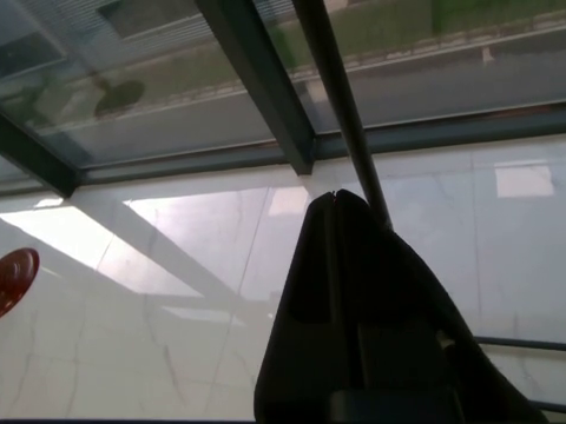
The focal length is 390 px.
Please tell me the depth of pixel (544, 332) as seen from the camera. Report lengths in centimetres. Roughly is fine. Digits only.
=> 98
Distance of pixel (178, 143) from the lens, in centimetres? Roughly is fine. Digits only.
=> 185
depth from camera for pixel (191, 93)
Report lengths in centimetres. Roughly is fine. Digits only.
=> 154
